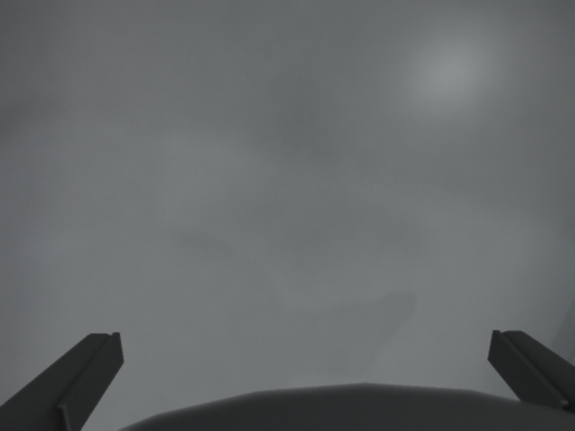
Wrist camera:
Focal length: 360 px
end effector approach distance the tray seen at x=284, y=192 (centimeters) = 3.9
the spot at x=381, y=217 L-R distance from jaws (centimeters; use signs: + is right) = 2.8
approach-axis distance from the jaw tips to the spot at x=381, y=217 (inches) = 1.5
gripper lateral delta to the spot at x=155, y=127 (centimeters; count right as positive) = -4.8
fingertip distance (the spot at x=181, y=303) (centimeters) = 6.0
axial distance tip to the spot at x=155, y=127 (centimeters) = 4.1
